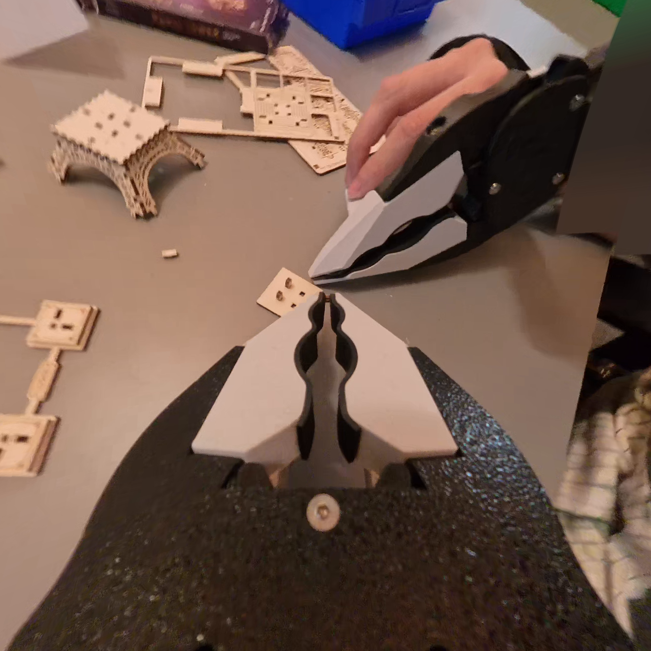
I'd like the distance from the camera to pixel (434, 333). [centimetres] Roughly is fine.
Roughly 19 cm.
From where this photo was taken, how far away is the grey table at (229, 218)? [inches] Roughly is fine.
8 in or so.
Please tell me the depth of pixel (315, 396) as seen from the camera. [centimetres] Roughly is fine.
The camera is 16 cm from pixel (315, 396).
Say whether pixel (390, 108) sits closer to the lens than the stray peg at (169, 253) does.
Yes
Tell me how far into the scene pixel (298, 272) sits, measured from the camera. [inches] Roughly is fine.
The depth is 7 in.
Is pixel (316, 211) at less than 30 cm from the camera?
Yes
